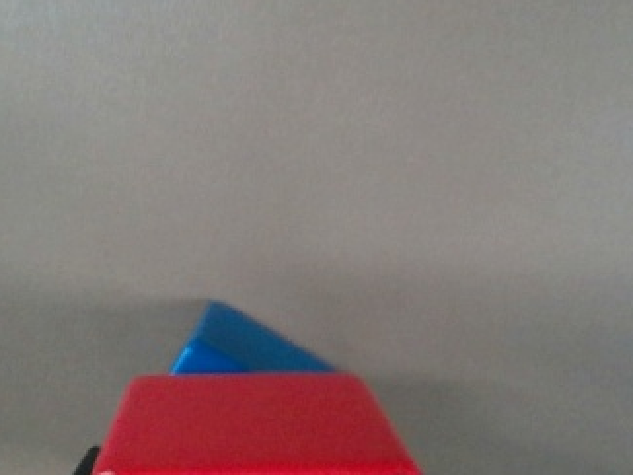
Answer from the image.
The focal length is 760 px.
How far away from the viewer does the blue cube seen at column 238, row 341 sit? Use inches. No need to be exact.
Roughly 8 in
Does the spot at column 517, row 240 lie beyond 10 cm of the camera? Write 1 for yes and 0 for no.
1
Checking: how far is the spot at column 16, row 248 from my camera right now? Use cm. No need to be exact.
Roughly 23 cm
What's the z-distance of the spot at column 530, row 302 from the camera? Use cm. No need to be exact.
Roughly 23 cm
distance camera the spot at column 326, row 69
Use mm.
Roughly 221 mm
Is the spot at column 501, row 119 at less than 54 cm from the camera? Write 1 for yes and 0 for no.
1
